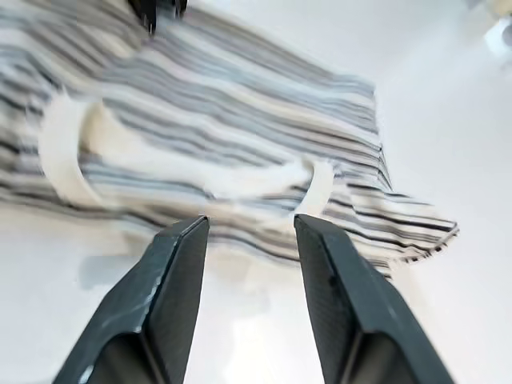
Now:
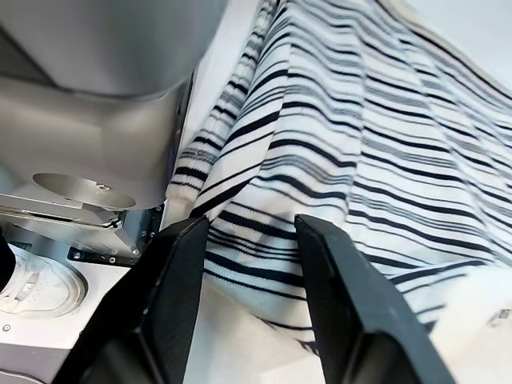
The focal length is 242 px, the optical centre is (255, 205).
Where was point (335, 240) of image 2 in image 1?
on the gripper
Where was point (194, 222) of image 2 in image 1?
on the gripper
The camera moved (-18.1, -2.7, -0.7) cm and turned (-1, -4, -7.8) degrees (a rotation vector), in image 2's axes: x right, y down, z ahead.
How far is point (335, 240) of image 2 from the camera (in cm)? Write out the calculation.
Match in image 1: it moves with the camera, so can't triangulate
Depth ≈ 7.1 cm
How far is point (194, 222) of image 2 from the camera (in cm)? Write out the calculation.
Match in image 1: it moves with the camera, so can't triangulate
Depth ≈ 8.6 cm
